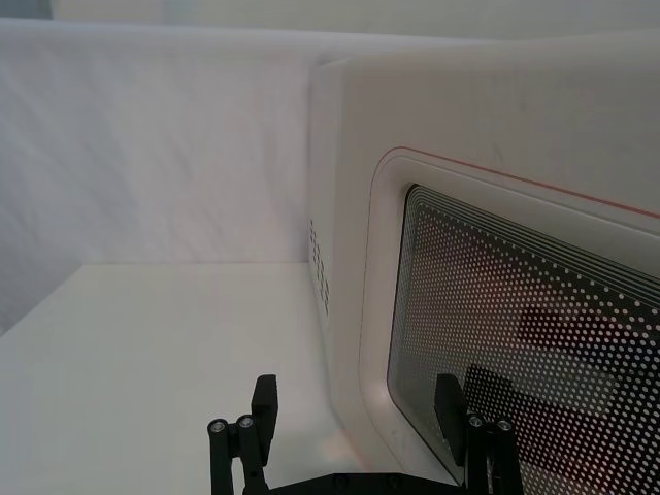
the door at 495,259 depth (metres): 0.15
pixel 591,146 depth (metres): 0.10
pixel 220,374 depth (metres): 0.36
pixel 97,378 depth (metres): 0.35
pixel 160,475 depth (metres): 0.27
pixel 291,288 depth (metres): 0.51
